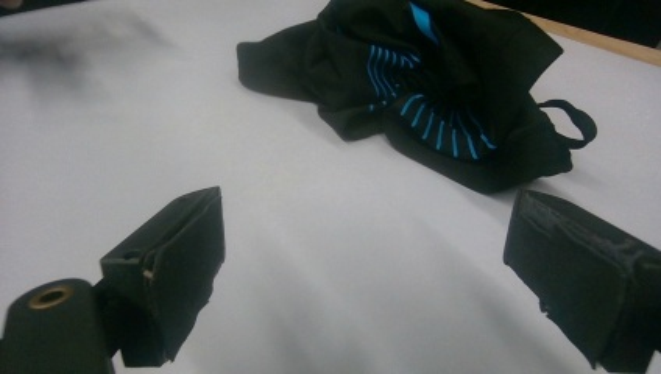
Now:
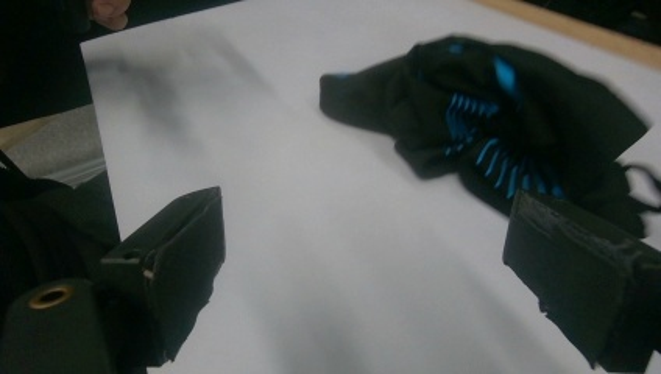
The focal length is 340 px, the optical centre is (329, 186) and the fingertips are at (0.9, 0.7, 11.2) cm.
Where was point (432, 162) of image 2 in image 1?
[357, 120]
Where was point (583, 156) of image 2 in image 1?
[502, 90]
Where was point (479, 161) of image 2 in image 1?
[404, 111]
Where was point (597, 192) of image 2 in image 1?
[522, 127]
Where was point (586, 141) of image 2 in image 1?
[503, 72]
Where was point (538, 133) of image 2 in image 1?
[458, 73]
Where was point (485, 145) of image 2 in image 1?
[410, 98]
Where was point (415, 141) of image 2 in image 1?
[337, 99]
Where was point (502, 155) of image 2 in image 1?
[428, 105]
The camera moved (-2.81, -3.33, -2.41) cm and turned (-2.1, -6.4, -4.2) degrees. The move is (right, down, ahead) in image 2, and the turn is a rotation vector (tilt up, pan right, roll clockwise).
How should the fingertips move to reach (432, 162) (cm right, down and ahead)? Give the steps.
Match in image 1: (357, 120)
Lens distortion: small
Corrected for the turn = (357, 120) rotated by (2.1, 6.4, 4.2) degrees = (401, 109)
Disparity in y = 109 - 162 = -53 px
Pixels from centre = 109 - 186 = -77 px
Depth = (focal length * move down - pixels from centre * move ahead) / disparity = (340 * (-3.33) - (-77) * (-2.41)) / (-53) = (-1132.2 - 185.57) / (-53) = -1317.77 / (-53) = 24.9 cm
Right of the camera = (x - centre x) * depth / focal length = (432 - 329) * 24.9 / 340 = 7.5 cm
Down from the camera = (y - centre y) * depth / focal length = (162 - 186) * 24.9 / 340 = -1.8 cm
From the fingertips = (right, down, depth) - fingertips = (7.5, -1.8, 24.9) - (0.9, 0.7, 11.2) = (6.6, -2.5, 13.7) cm
Between the fingers? no
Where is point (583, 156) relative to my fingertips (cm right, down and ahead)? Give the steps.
Match in image 1: (502, 90)
Lens distortion: small
Corrected for the turn = (502, 90) rotated by (2.1, 6.4, 4.2) degrees = (563, 85)
Disparity in y = 85 - 156 = -71 px
Pixels from centre = 85 - 186 = -101 px
Depth = (focal length * move down - pixels from centre * move ahead) / disparity = (340 * (-3.33) - (-101) * (-2.41)) / (-71) = (-1132.2 - 243.41) / (-71) = -1375.61 / (-71) = 19.4 cm
Right of the camera ~ 14.7 cm
Down from the camera ~ -1.7 cm
From the fingertips = (right, down, depth) - fingertips = (14.7, -1.7, 19.4) - (0.9, 0.7, 11.2) = (13.8, -2.4, 8.2) cm
Between the fingers? no
